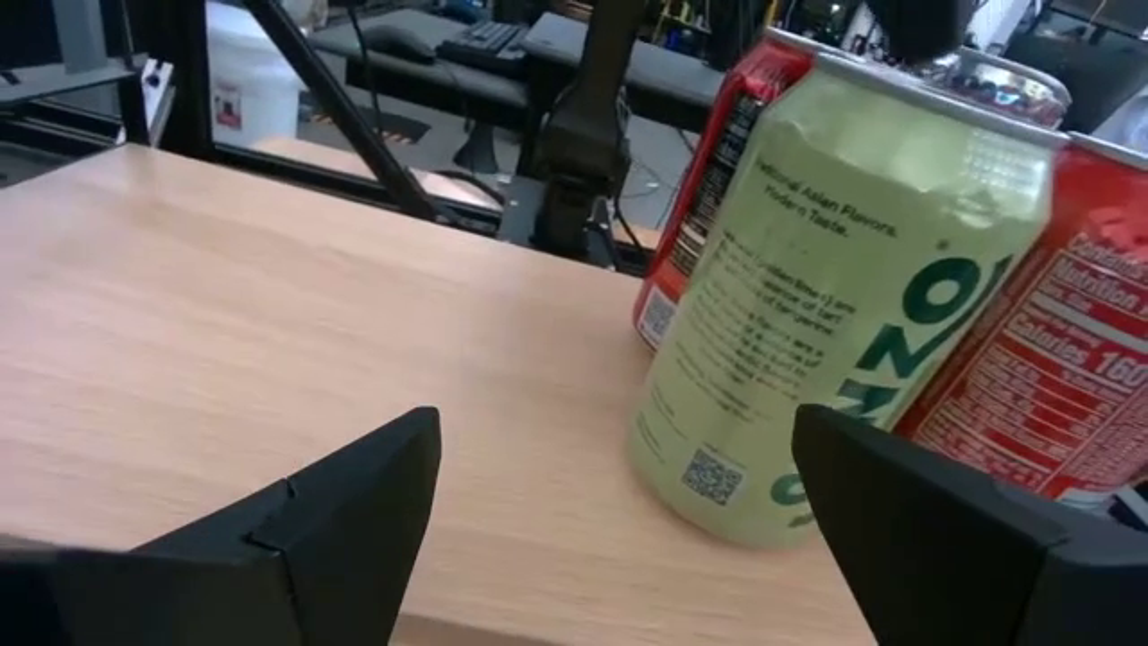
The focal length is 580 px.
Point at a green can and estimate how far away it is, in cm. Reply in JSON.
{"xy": [843, 305], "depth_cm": 13.1}
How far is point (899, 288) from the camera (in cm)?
12.7
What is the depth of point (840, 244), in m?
0.13
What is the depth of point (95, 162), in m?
0.25
